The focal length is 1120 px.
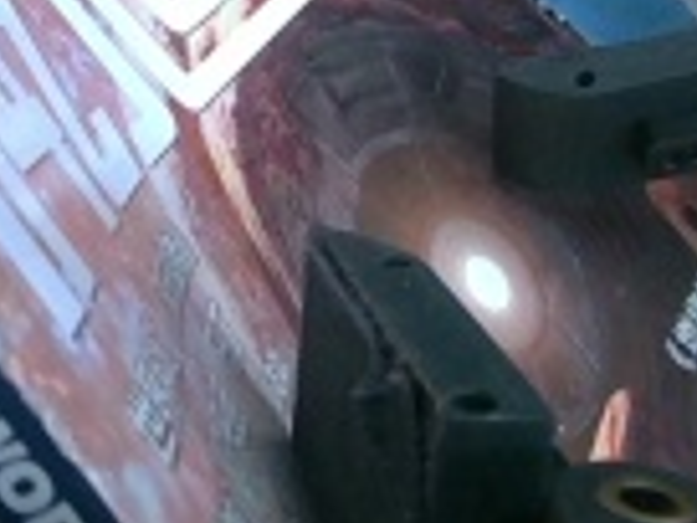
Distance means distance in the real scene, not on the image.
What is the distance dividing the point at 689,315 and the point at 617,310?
17mm

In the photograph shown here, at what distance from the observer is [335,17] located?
18.3cm

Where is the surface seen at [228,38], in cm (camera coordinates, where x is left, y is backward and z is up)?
(1.8, -16.4, 3.3)

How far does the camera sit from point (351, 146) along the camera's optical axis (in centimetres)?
17.0

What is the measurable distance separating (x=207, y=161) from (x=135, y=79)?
14 mm

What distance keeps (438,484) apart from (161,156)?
0.072 m

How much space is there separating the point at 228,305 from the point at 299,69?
5.3cm

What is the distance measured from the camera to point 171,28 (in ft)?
0.512

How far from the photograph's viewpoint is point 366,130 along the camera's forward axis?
17.4 centimetres

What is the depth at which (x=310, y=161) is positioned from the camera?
0.163 metres

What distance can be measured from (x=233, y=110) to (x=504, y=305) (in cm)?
5.0

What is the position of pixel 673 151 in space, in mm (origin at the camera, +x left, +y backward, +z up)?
(-44, -173, 16)

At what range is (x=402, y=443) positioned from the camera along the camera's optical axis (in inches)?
3.16

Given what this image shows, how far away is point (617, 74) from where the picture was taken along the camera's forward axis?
6.65 inches

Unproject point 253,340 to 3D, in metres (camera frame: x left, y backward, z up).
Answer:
(0.011, -0.132, -0.009)

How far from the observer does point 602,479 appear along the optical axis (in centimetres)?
7.8

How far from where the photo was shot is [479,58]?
200 millimetres
